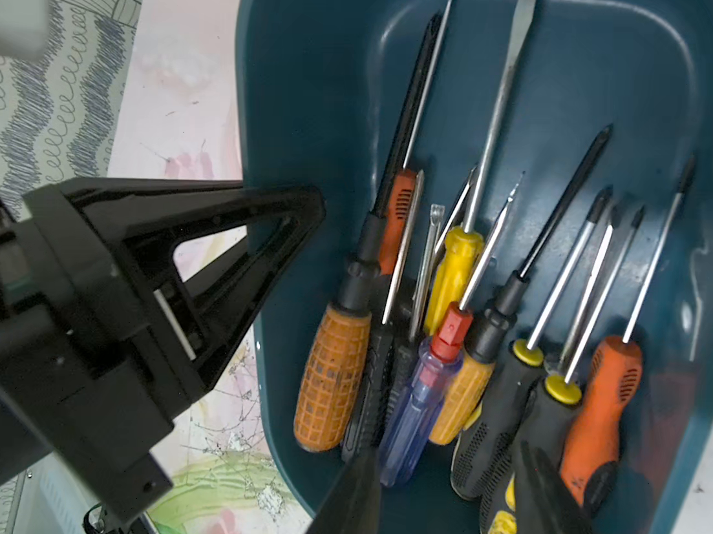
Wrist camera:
In the comparison between the spot at (71, 164) and the spot at (165, 361), the closer to the camera is the spot at (165, 361).
The distance from the camera to the spot at (50, 99) exceeds that to the spot at (67, 327) by 39 cm.
Between the spot at (521, 51) and the spot at (67, 327), the distance is 16 cm.
The distance separating the spot at (624, 359) and the spot at (165, 361) is roughly 15 cm.
Between the spot at (152, 55) and the spot at (521, 51), the lens is nearest to the spot at (521, 51).
The depth of the spot at (624, 359) is 15 cm.
